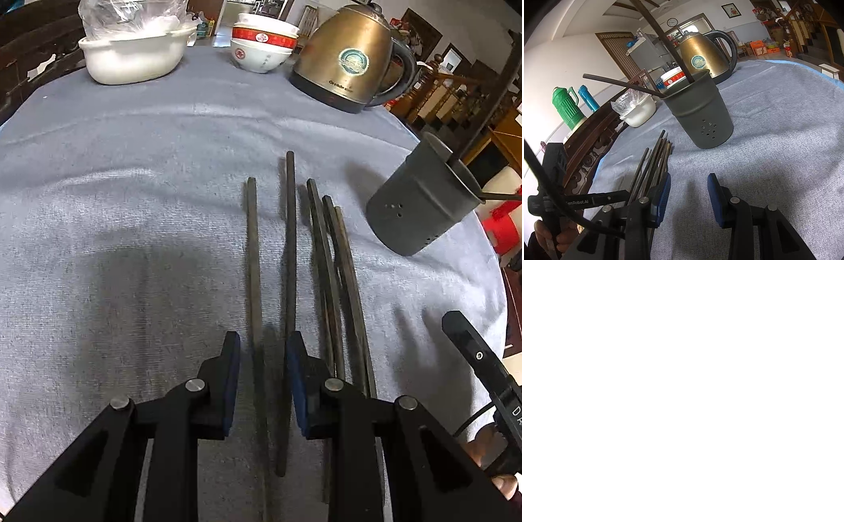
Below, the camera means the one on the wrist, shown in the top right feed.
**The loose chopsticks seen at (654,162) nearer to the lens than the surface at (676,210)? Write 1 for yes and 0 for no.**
0

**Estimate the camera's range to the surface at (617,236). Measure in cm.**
That's 4.3 centimetres.

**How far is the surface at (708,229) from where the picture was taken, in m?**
Close to 0.097 metres.

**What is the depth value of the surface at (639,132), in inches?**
It's roughly 18.0 inches from the lens.

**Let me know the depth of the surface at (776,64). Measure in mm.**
Around 293 millimetres.

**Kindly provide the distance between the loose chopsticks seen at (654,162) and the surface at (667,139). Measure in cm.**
Best guess: 6.5 centimetres.

